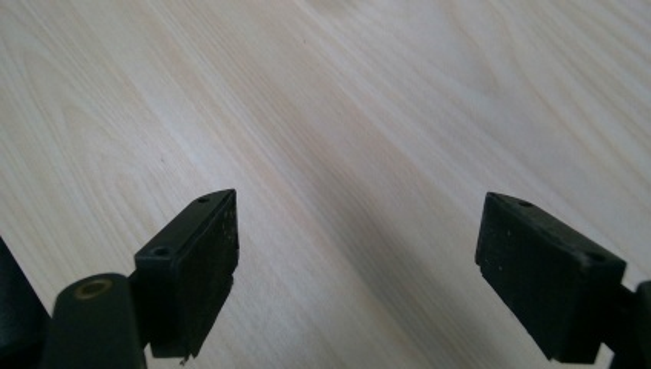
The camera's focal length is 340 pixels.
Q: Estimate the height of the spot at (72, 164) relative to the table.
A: 0.00 meters.
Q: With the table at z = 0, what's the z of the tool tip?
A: 0.04 meters.
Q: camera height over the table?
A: 0.15 meters.
